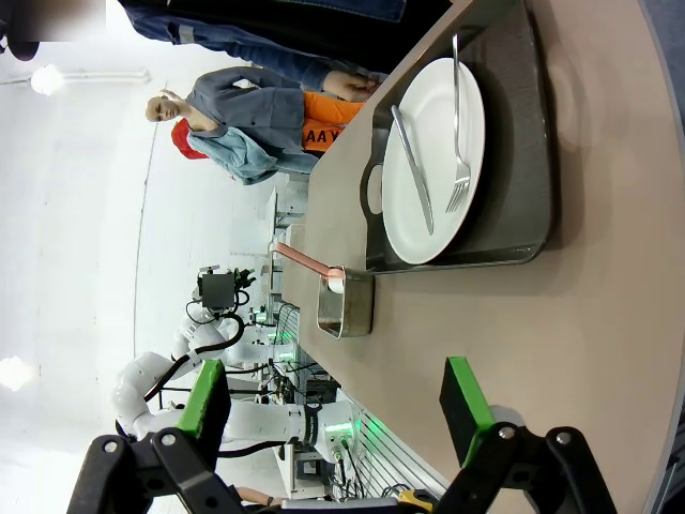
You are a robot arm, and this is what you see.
[INFO] the surface at (578, 150) distance from lens: 26 cm
[INFO] the surface at (571, 79) distance from lens: 26 cm
[INFO] the surface at (58, 421) distance from lens: 361 cm
[INFO] the surface at (151, 259) distance from lens: 413 cm
[INFO] the surface at (366, 196) distance from lens: 68 cm
